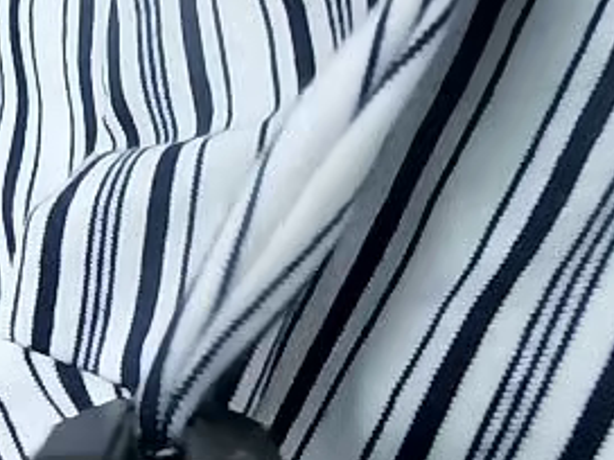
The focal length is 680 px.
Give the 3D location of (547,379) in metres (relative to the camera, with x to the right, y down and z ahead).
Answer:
(0.033, 0.021, 0.101)

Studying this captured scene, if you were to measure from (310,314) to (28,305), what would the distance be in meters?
0.057

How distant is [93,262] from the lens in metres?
0.125

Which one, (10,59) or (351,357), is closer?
(351,357)

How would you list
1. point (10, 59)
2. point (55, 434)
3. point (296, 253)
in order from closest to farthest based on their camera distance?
point (55, 434)
point (296, 253)
point (10, 59)

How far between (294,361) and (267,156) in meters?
0.033

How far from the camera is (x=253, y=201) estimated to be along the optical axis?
99 mm

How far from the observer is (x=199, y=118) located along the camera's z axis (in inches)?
5.58

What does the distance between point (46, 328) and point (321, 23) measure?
0.073m

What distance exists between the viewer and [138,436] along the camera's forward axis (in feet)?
0.255

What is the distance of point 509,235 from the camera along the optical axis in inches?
4.33

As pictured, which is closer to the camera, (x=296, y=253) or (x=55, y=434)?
(x=55, y=434)

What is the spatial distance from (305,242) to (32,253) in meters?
0.068

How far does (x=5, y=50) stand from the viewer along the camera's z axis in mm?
186

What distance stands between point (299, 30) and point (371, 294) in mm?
53

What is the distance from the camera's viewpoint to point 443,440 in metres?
0.102

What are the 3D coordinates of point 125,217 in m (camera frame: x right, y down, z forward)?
(-0.034, -0.003, 0.128)

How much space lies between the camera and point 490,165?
11.5cm

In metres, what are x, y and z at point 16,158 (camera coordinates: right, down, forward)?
(-0.072, -0.018, 0.169)

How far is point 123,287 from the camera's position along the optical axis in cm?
12.0

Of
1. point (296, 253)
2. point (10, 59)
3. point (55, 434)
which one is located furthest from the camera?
point (10, 59)

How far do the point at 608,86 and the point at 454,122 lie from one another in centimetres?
2.1

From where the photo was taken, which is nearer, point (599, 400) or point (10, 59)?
point (599, 400)
